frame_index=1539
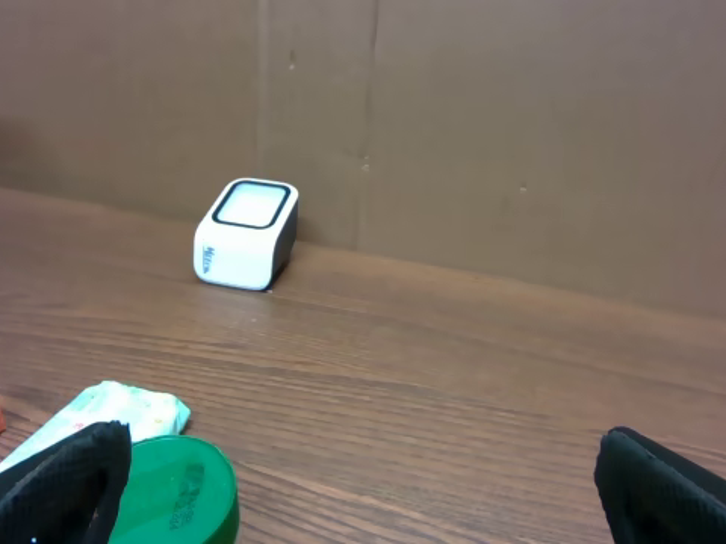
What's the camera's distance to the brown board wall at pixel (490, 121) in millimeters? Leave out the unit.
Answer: 546
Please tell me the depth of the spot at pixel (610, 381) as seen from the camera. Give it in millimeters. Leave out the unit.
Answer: 432
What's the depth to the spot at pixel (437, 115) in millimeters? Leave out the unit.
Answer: 559
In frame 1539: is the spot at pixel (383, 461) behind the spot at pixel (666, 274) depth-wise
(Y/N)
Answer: N
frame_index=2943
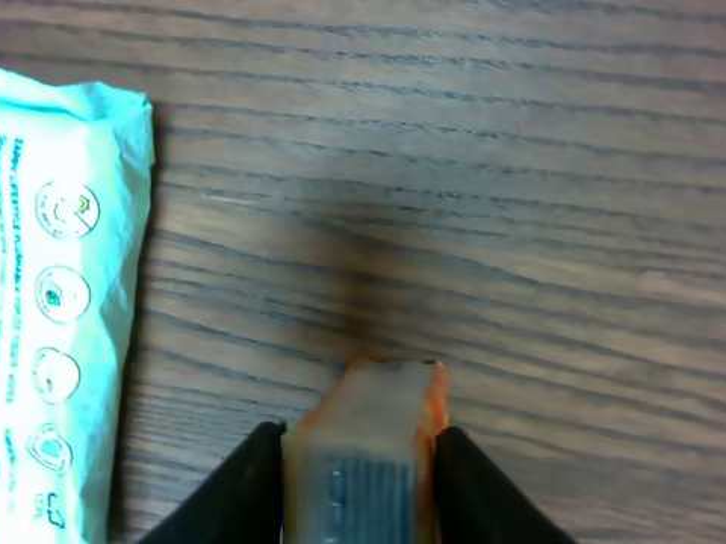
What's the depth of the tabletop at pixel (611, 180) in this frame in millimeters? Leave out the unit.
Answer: 129
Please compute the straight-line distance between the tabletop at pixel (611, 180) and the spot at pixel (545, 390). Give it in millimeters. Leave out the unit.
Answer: 59
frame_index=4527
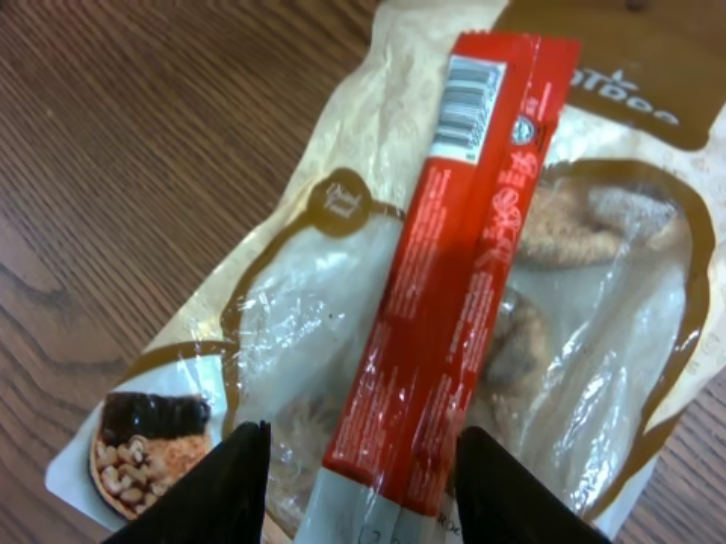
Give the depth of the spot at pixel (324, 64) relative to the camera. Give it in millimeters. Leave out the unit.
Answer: 183
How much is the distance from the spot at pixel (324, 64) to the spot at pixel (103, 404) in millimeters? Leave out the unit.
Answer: 137
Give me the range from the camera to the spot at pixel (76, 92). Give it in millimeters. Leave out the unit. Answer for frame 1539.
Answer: 690
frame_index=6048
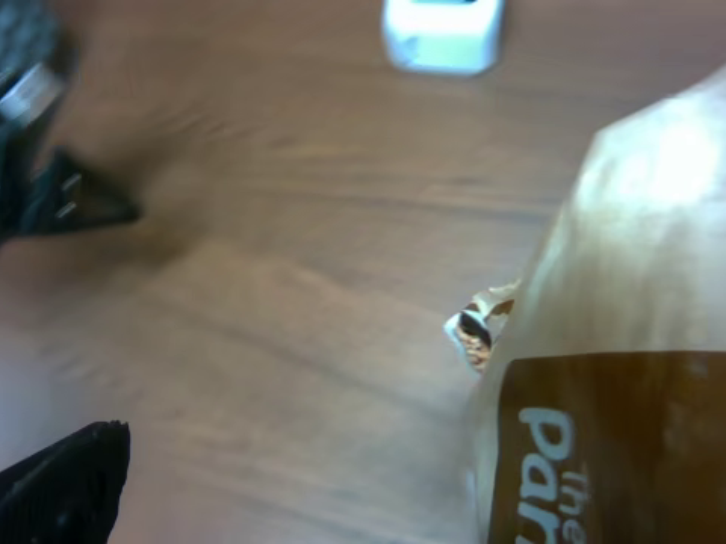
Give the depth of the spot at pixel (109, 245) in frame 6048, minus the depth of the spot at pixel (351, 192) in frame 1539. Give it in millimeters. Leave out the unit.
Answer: -99
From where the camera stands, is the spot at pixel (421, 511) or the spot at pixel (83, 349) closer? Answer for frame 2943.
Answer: spot at pixel (421, 511)
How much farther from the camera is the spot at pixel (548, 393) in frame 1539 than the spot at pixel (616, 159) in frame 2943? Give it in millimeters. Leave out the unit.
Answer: 283
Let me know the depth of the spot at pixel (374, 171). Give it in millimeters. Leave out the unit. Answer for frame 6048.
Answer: 453
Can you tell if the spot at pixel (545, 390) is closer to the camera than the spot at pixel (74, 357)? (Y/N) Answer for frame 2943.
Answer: N
